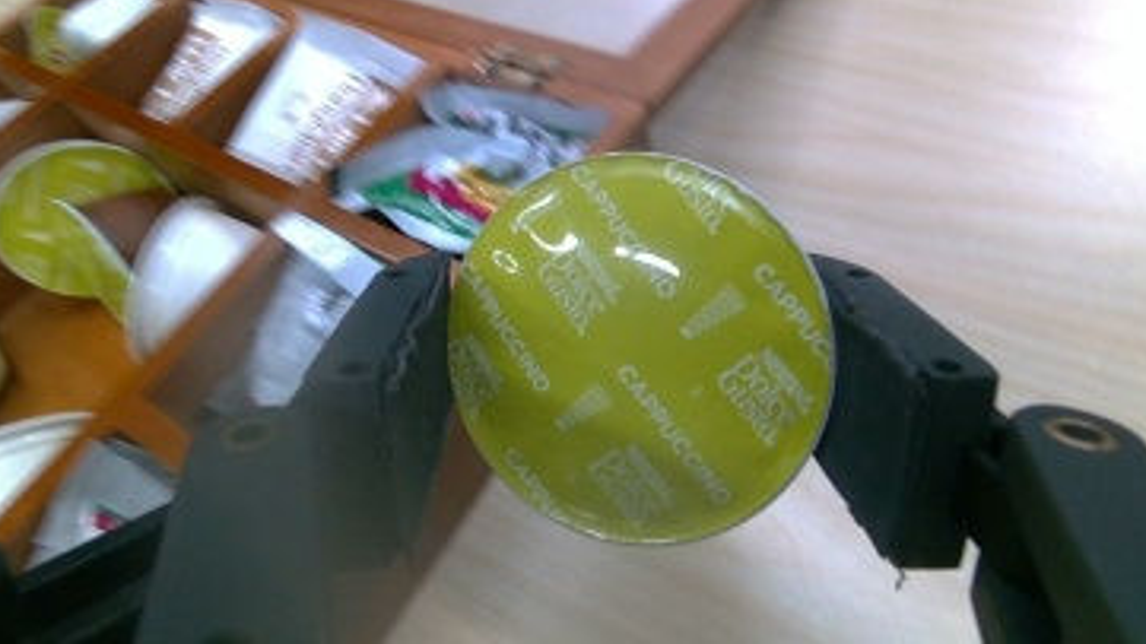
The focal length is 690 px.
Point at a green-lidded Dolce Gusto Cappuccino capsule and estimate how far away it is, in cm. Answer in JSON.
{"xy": [642, 328], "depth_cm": 8.5}
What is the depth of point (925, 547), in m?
0.07
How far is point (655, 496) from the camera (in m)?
0.09
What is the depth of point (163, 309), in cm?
17.9
